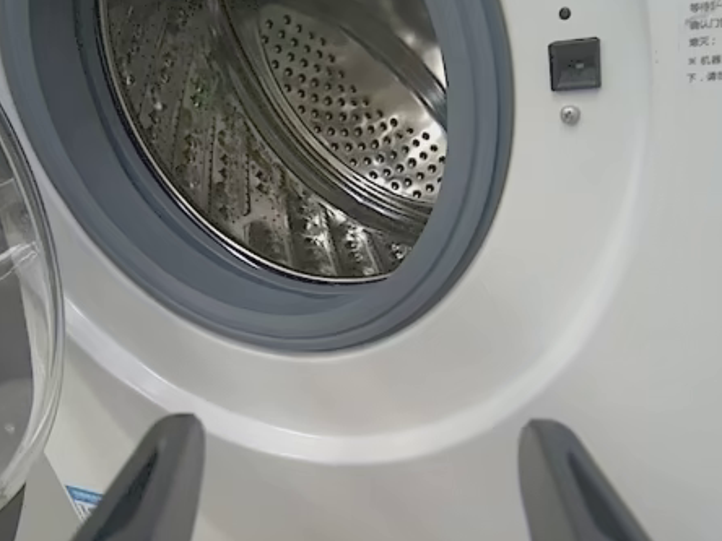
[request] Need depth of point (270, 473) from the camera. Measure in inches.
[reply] 22.3 in.
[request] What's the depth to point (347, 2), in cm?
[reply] 73.2 cm.
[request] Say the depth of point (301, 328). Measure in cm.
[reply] 51.5 cm.
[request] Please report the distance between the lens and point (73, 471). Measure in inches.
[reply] 26.7 in.
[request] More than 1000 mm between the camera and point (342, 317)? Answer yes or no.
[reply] No.
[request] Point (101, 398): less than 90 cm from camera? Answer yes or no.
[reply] Yes.
